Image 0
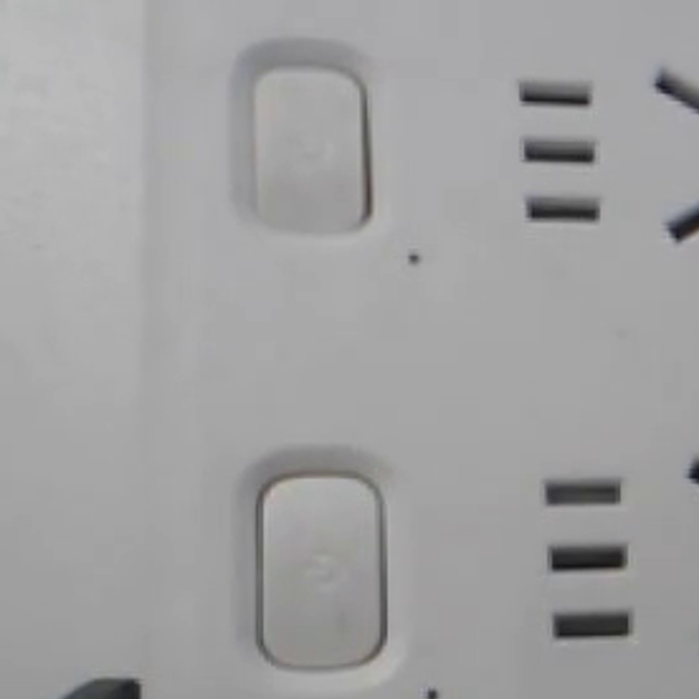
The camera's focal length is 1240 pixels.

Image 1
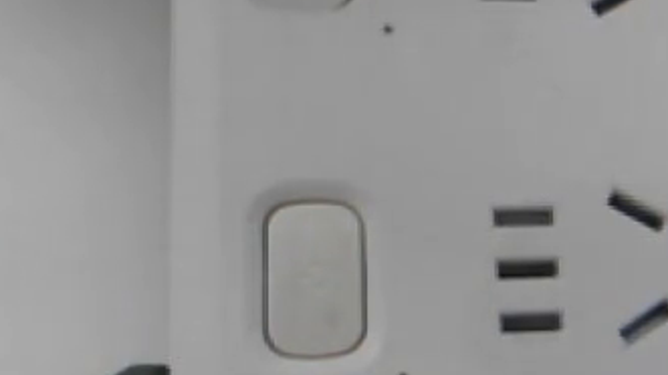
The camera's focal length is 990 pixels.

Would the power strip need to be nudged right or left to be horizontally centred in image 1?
left

